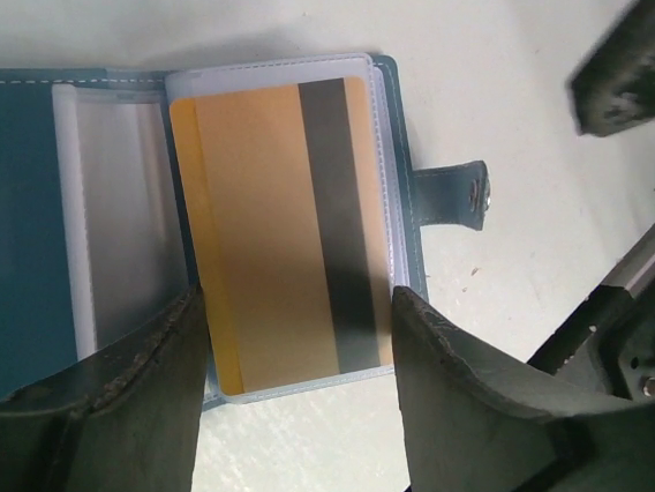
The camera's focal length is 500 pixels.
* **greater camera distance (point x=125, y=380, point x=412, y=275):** Point x=412, y=275
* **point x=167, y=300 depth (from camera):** 0.138 m
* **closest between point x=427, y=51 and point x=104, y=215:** Point x=104, y=215
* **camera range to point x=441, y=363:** 0.092 m
